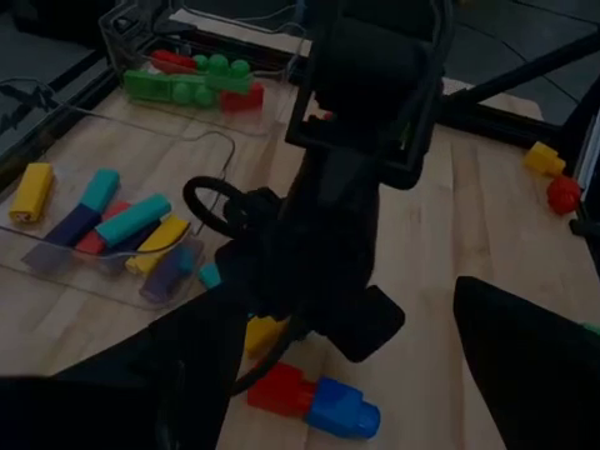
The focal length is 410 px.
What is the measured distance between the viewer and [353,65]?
0.220 m

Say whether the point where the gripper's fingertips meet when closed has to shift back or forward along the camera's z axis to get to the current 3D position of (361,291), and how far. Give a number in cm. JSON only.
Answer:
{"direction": "forward", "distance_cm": 11.6}

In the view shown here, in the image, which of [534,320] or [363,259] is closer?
[534,320]

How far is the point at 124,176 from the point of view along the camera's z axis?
0.501 metres

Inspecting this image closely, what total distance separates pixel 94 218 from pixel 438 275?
0.381 m

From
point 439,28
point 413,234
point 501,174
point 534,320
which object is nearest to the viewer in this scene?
point 534,320

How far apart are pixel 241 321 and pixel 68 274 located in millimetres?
370

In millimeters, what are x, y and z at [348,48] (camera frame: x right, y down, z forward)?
(27, -97, 221)

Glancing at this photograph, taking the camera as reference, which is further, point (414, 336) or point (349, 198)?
point (414, 336)

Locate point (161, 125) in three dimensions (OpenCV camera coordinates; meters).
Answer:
(-0.192, -0.139, 0.577)

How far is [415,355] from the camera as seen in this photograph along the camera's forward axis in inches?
15.62

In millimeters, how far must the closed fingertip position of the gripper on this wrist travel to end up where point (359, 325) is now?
203

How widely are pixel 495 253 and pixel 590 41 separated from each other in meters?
0.352

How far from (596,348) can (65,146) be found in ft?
1.911

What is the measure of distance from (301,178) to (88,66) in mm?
2369

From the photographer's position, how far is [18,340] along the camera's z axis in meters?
0.356

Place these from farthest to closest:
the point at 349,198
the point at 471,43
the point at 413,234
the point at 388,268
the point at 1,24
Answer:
the point at 471,43
the point at 1,24
the point at 413,234
the point at 388,268
the point at 349,198

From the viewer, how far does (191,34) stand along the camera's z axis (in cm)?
73.3

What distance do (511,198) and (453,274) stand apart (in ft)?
0.663

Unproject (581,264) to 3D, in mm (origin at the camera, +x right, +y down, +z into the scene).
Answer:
(376, 53, 516)

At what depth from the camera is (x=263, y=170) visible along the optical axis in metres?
0.544

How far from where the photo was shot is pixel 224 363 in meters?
0.087

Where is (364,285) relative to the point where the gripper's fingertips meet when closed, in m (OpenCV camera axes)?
(0.020, 0.014, 0.114)

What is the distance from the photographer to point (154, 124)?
1.892ft

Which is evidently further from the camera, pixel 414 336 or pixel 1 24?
pixel 1 24

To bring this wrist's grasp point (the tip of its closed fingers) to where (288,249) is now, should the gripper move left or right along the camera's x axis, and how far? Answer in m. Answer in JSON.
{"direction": "left", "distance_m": 0.022}

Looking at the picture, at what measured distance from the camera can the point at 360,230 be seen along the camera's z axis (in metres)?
0.209
